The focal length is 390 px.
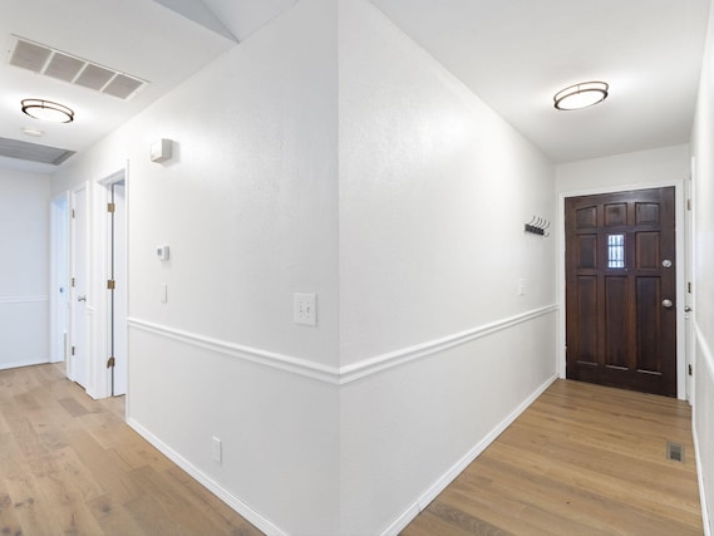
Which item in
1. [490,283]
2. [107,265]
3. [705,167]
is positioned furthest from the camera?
[107,265]

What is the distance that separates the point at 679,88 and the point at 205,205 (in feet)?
10.4

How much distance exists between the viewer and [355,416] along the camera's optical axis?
5.50 ft

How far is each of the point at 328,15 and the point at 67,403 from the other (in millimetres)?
3912

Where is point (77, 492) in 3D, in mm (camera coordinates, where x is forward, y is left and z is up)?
(2160, 1587, -1272)

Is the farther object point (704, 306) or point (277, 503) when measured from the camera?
point (704, 306)

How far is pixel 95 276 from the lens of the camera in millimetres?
3576

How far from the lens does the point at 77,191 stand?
4020 millimetres

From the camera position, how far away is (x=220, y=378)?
7.06 feet

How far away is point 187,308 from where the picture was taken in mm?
2414

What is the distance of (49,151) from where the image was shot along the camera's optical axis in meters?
4.00

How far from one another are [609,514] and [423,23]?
8.74 ft

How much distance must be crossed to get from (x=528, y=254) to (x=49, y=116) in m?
4.08

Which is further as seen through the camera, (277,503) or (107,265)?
(107,265)

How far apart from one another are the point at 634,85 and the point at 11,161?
604 cm

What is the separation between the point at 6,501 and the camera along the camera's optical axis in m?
2.07

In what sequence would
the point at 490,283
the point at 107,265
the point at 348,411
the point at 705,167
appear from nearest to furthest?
the point at 348,411 < the point at 705,167 < the point at 490,283 < the point at 107,265

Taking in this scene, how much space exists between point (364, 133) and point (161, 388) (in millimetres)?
2188

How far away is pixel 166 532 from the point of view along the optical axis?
6.05 feet

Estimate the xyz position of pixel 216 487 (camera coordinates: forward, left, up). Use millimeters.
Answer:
(2162, 787, -1225)

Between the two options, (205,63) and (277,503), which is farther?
(205,63)

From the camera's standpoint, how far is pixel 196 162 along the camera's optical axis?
235cm

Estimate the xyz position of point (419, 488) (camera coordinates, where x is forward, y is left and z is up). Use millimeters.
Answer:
(2077, -325, -1157)
